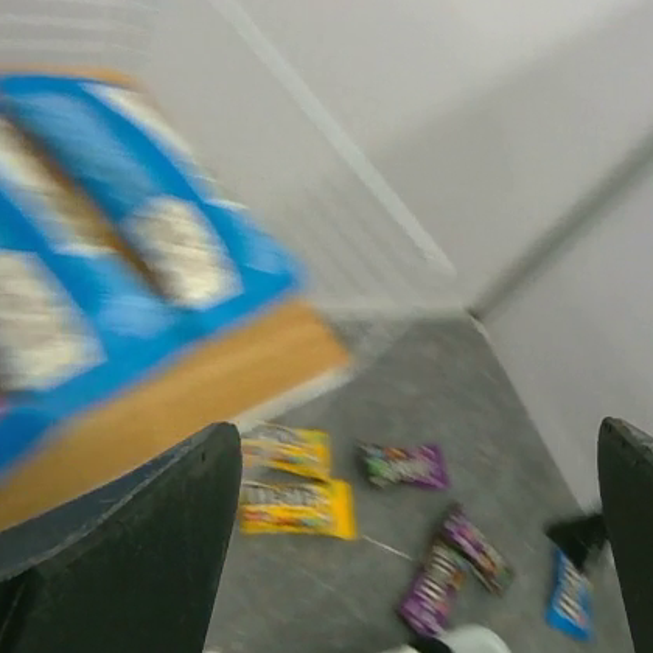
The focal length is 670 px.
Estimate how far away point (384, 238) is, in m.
0.873
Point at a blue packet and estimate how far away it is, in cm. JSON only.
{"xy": [223, 271], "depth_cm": 27.3}
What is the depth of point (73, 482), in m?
0.207
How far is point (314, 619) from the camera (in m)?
0.673
